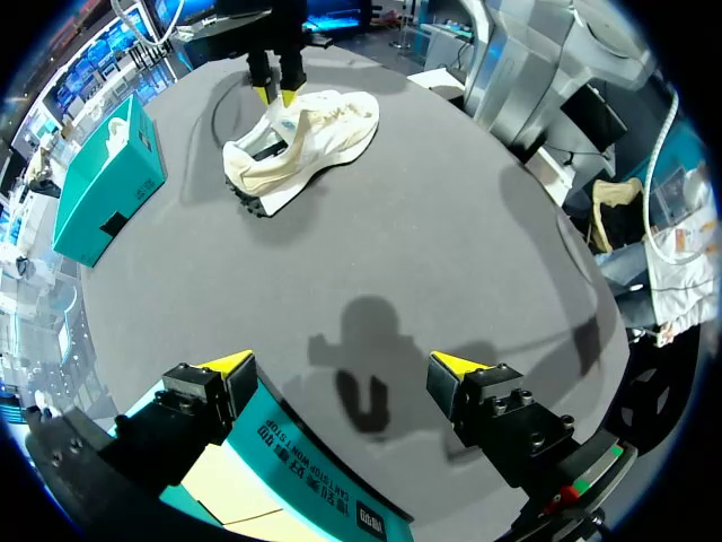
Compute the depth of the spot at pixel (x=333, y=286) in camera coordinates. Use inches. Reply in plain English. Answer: I'd say 12.1 inches.
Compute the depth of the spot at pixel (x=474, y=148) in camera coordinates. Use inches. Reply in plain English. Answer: I'd say 14.9 inches.
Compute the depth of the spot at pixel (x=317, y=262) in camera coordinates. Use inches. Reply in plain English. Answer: I'd say 12.4 inches.
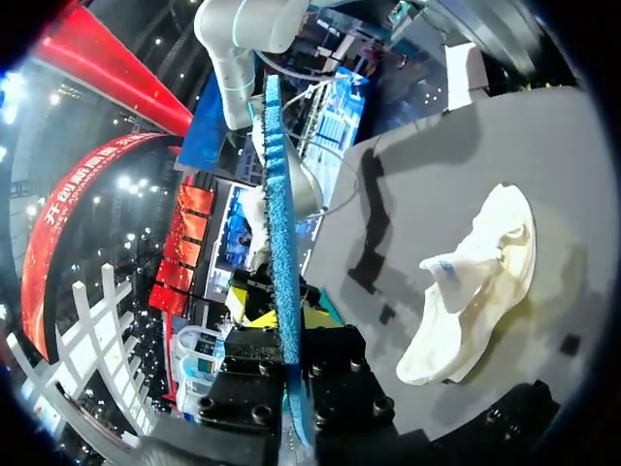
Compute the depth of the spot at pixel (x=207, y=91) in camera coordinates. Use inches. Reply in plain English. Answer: I'd say 77.2 inches.
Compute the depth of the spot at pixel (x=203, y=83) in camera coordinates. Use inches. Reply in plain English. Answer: I'd say 153.2 inches.
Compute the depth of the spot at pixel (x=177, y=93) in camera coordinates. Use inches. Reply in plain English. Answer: I'd say 132.7 inches.
